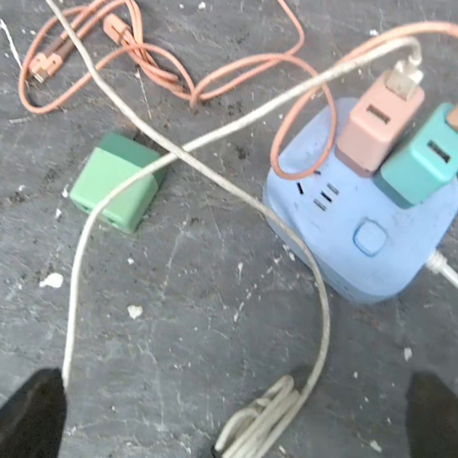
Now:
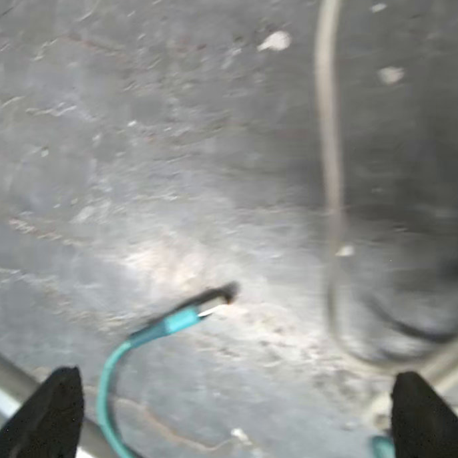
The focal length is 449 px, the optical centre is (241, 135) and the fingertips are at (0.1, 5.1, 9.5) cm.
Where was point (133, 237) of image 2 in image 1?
out of view
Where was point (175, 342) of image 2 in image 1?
out of view
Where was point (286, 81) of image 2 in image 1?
[55, 313]
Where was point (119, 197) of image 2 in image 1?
out of view
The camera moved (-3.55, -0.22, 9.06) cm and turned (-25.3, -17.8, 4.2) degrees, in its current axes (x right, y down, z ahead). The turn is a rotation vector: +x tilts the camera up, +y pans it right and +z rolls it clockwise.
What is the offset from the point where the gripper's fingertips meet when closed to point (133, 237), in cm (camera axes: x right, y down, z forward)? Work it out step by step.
In image 1: out of view, so can't triangulate
Depth by eye ≈ 21.5 cm
Right of the camera ≈ -5.2 cm
Down from the camera ≈ 4.6 cm
From the fingertips = (right, down, depth) − fingertips = (-5.2, 4.6, 21.5) − (0.1, 5.1, 9.5) = (-5.3, -0.5, 12.0) cm
If I closed now, would that point be between the fingertips? no
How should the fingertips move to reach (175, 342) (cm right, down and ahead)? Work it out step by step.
In image 1: out of view, so can't triangulate
Depth by eye ≈ 20.7 cm
Right of the camera ≈ -3.0 cm
Down from the camera ≈ 8.9 cm
From the fingertips = (right, down, depth) − fingertips = (-3.0, 8.9, 20.7) − (0.1, 5.1, 9.5) = (-3.1, 3.8, 11.2) cm
If I closed now, would that point be between the fingertips? no
